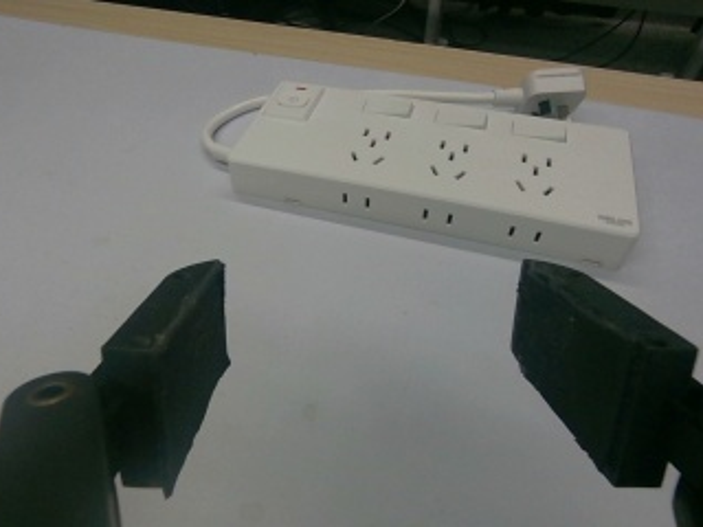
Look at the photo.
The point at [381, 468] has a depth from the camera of 0.181 meters.
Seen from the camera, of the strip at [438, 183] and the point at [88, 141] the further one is the point at [88, 141].
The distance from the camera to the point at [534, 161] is 0.258 meters.
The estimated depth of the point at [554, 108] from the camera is 0.305 meters.
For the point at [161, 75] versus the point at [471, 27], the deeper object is the point at [471, 27].
